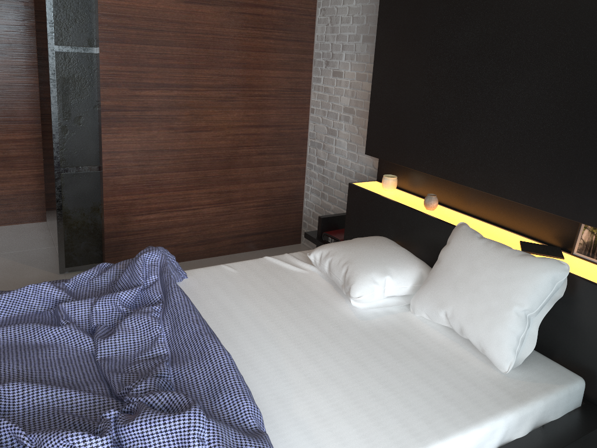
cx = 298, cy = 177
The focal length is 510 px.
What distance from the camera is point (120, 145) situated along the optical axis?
327 centimetres

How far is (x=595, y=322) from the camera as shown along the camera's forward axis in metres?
1.85

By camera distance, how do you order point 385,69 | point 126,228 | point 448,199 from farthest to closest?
point 126,228, point 385,69, point 448,199

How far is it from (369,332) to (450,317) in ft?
1.06

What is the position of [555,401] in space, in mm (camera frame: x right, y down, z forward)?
(873, 758, 1751)

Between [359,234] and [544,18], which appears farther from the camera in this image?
[359,234]

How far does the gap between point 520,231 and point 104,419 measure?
1.87 m

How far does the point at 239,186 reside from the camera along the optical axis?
3.77 meters

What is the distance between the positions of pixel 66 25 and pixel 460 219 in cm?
248

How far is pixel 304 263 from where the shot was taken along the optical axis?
105 inches

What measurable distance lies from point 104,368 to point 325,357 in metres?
0.76

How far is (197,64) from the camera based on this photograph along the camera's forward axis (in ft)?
11.2

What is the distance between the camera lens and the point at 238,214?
382 cm

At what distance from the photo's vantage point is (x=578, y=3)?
1.93 metres

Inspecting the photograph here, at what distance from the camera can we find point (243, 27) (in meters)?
3.50

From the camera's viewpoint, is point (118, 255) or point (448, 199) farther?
point (118, 255)

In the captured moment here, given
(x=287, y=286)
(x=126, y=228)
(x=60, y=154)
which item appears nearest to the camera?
(x=287, y=286)

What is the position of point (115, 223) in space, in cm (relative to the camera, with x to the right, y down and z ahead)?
(-120, 29, 337)

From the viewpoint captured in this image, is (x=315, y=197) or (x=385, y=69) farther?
(x=315, y=197)

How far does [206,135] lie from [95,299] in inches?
70.5

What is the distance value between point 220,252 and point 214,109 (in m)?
1.06

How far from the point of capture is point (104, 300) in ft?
6.11

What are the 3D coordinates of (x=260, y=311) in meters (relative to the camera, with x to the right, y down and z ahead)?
(-0.16, 0.56, 2.17)
